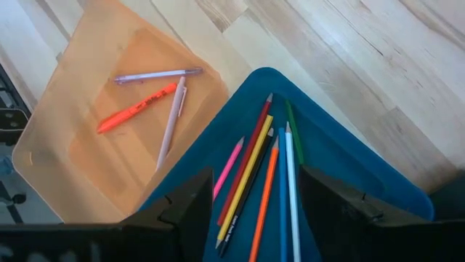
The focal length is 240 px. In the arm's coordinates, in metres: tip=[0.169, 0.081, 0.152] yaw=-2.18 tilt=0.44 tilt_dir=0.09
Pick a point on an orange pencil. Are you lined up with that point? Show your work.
Orange pencil: at (272, 164)
Spot straight below the gripper: (283, 145)
Error right in the image ≈ -0.013 m
Error up in the image ≈ -0.022 m
Image right, in the arm's axes = (cos(yaw), sin(yaw)) = (cos(-2.18), sin(-2.18)) = (-0.572, -0.820)
Image up, in the arm's axes = (-sin(yaw), cos(yaw)) = (0.820, -0.572)
Move = error right × image right + error up × image up = -0.013 × (-0.572, -0.820) + (-0.022) × (0.820, -0.572) = (-0.011, 0.023) m
Target = tip + move = (0.169, 0.081) + (-0.011, 0.023) = (0.158, 0.104) m
Distance to move = √((-0.011)² + 0.023²) = 0.025 m
Lined up (within 0.02 m)? 0.025 ≥ 0.02, so no
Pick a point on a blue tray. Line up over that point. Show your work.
Blue tray: at (336, 153)
Spot straight below the gripper: (283, 145)
Error right in the image ≈ 0.057 m
Error up in the image ≈ -0.008 m
Image right, in the arm's axes = (cos(yaw), sin(yaw)) = (cos(-2.18), sin(-2.18)) = (-0.572, -0.820)
Image up, in the arm's axes = (-sin(yaw), cos(yaw)) = (0.820, -0.572)
Move = error right × image right + error up × image up = 0.057 × (-0.572, -0.820) + (-0.008) × (0.820, -0.572) = (-0.039, -0.042) m
Target = tip + move = (0.169, 0.081) + (-0.039, -0.042) = (0.130, 0.039) m
Distance to move = √((-0.039)² + (-0.042)²) = 0.057 m
Already lined up (within 0.02 m)? 0.057 ≥ 0.02, so no
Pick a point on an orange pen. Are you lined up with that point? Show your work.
Orange pen: at (121, 116)
Spot straight below the gripper: (283, 145)
Error right in the image ≈ -0.220 m
Error up in the image ≈ 0.036 m
Image right, in the arm's axes = (cos(yaw), sin(yaw)) = (cos(-2.18), sin(-2.18)) = (-0.572, -0.820)
Image up, in the arm's axes = (-sin(yaw), cos(yaw)) = (0.820, -0.572)
Move = error right × image right + error up × image up = -0.220 × (-0.572, -0.820) + 0.036 × (0.820, -0.572) = (0.155, 0.160) m
Target = tip + move = (0.169, 0.081) + (0.155, 0.160) = (0.324, 0.241) m
Distance to move = √(0.155² + 0.160²) = 0.223 m
Lined up (within 0.02 m)? 0.223 ≥ 0.02, so no
